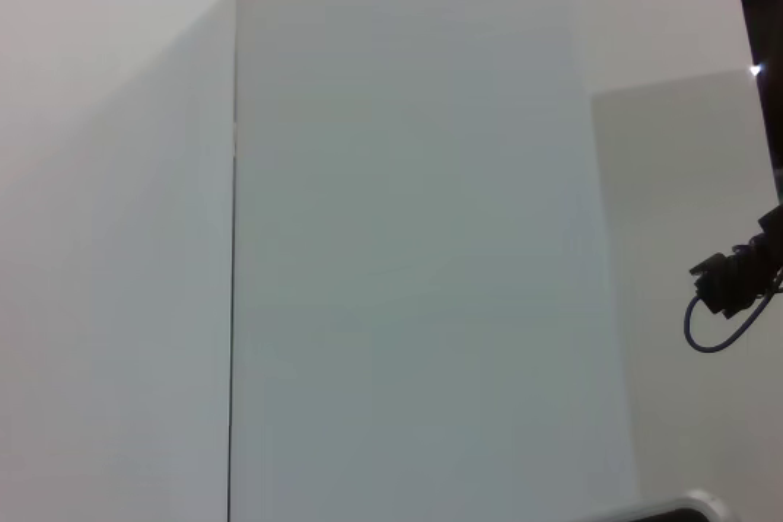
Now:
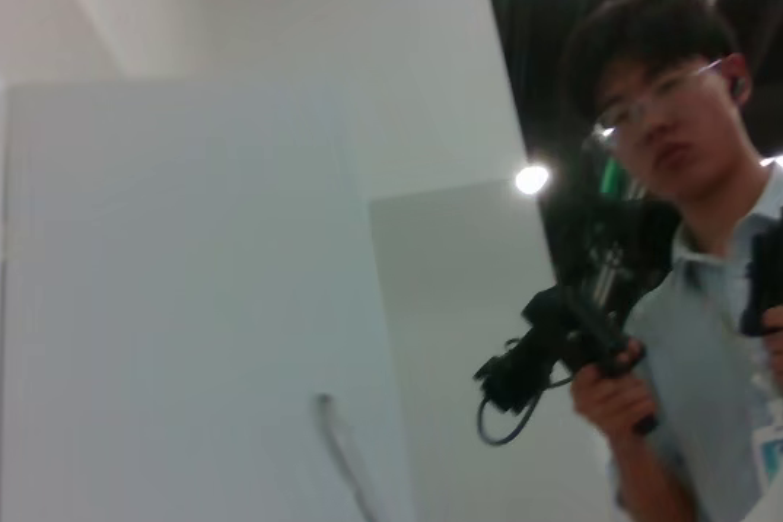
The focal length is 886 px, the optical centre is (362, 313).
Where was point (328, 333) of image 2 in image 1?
[547, 233]
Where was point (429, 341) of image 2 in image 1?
[629, 249]
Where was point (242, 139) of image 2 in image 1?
[462, 33]
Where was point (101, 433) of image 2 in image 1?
[326, 324]
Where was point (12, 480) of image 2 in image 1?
[247, 363]
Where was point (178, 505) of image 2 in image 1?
[398, 394]
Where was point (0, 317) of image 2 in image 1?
[234, 212]
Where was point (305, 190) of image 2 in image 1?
[526, 85]
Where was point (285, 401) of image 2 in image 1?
[501, 300]
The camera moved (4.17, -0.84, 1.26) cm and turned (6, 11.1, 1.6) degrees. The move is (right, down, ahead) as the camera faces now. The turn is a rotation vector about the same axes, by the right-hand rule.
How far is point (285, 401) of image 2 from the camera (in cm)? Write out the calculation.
Same point in image 1: (501, 300)
Lens distortion: small
Corrected for the turn = (501, 300) rotated by (-6, -11.1, -1.6) degrees = (329, 391)
Disparity in x = 329 - 285 = 44 px
Pixels from centre = 329 - 362 = -33 px
Depth = (focal length * move right - pixels from centre * move ahead) / disparity = (886 * 4.17 - (-33) * 1.26) / 44 = (3694.62 - (-41.58)) / 44 = 3736.2 / 44 = 84.9 cm
